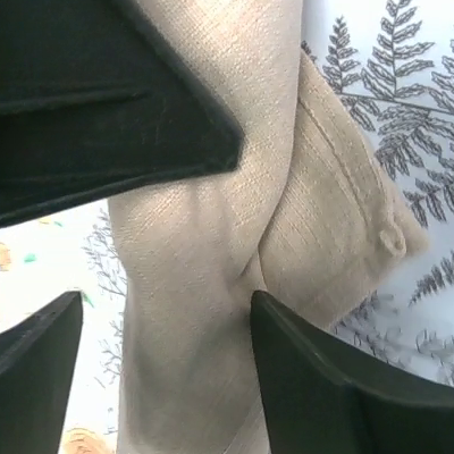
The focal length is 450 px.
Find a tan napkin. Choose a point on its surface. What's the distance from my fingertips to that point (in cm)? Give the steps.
Where the fingertips would meet: at (165, 302), depth ≈ 14.9 cm
Tan napkin: at (309, 225), depth ≈ 13.8 cm
Ahead = object depth - fingertip depth = 13.8 - 14.9 = -1.1 cm
Right of the fingertips ≈ 4.5 cm
Down from the fingertips ≈ -2.5 cm
Distance = √(ahead² + right² + down²) = √((-1.1)² + 4.5² + (-2.5)²) = 5.3 cm
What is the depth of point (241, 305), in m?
0.14
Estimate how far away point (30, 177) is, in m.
0.10
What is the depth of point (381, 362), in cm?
8.7
